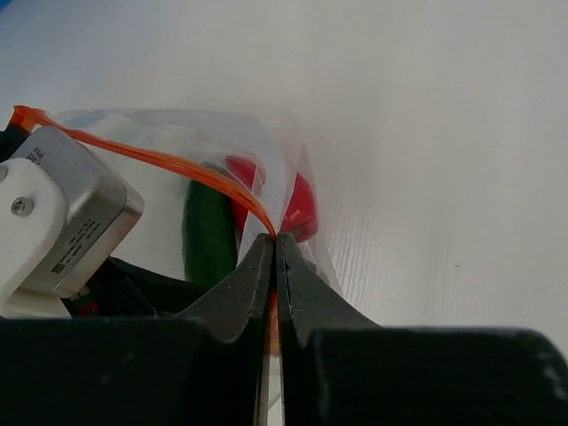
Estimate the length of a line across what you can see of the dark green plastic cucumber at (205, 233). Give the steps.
True size ≈ 4.4 cm
Opposite edges: (182, 235), (234, 232)
Apparent size = √((234 − 182)² + (235 − 232)²) = 52 px
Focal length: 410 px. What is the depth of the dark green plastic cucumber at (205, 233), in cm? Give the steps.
Distance from the camera = focal length × true size / apparent size = 410 × 4.4 / 52 = 34.7 cm
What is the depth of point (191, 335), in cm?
3.3
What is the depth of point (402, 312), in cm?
39.1
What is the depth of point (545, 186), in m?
0.417
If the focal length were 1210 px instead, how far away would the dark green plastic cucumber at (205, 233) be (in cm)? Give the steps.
Distance from the camera = focal length × true size / apparent size = 1210 × 4.4 / 52 = 102.4 cm
